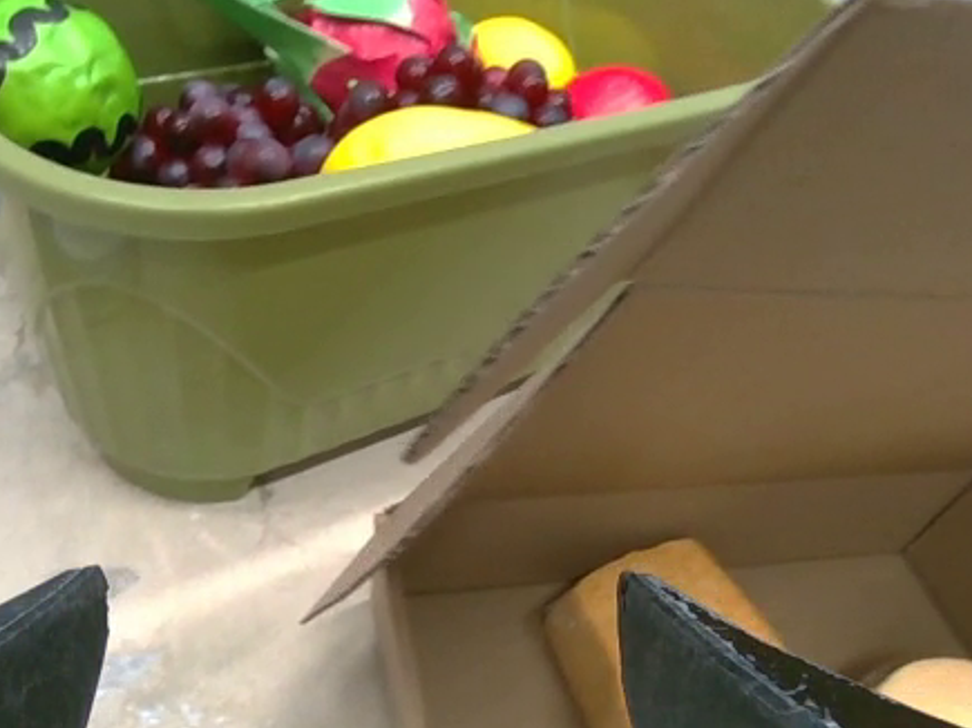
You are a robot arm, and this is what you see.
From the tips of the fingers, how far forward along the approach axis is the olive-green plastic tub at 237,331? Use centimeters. 13.7
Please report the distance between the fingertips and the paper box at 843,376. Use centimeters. 14.2
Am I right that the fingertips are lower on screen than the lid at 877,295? yes
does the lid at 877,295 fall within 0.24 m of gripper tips yes
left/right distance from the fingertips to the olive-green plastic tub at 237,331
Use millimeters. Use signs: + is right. -46
